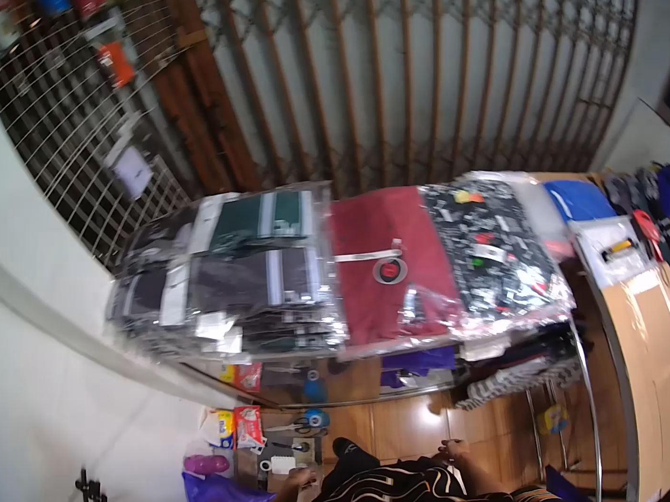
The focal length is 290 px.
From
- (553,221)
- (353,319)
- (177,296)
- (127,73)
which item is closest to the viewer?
(177,296)

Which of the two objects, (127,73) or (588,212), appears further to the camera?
(588,212)

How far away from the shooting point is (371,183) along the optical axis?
190.4 centimetres

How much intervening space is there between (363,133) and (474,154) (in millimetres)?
734

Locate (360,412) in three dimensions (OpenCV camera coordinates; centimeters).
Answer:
(13.1, 85.3, 135.5)

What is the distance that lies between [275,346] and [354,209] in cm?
35.3

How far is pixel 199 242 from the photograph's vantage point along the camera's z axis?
0.425 metres

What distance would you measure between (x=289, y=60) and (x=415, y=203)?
3.539ft

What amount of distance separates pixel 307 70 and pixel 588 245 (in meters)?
1.416

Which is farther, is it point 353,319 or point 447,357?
point 447,357

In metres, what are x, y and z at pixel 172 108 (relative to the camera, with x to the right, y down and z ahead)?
(-0.929, -0.815, 1.325)

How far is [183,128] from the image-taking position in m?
1.440

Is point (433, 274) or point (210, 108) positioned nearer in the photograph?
point (433, 274)

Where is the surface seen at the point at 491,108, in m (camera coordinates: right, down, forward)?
(0.906, -0.830, 1.357)

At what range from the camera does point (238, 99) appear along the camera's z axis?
135.6cm

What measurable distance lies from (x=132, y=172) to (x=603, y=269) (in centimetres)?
145.9

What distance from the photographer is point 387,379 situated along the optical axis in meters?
1.049

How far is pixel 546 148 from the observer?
1.533 meters

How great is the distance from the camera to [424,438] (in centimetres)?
121.9

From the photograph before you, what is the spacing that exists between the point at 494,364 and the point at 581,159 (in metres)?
1.957

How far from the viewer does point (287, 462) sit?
947mm

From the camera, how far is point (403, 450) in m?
1.209

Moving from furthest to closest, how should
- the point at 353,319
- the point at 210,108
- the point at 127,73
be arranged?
the point at 210,108 → the point at 127,73 → the point at 353,319
